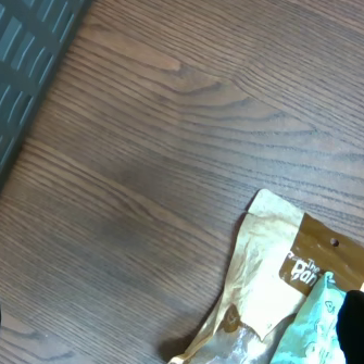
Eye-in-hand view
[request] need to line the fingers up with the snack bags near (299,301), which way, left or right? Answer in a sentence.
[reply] In this image, the snack bags near (299,301) sit on the gripper's right.
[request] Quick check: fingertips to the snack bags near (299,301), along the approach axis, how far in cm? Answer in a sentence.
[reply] The forward offset of the snack bags near (299,301) from the gripper's fingertips along the approach axis is 14.4 centimeters.
